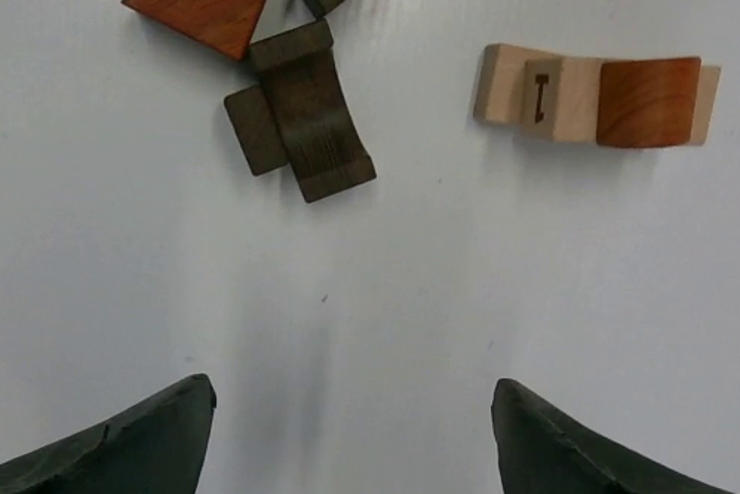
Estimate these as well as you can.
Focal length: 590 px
> If this photo were flipped horizontally, left to right, would the reddish-brown wood block at 215,5 be on the left or right side of the reddish-brown cylinder block at 647,97?
right
> From the camera's view, is it untrue that the reddish-brown cylinder block at 647,97 is not to the right of the reddish-brown wood block at 215,5?
yes
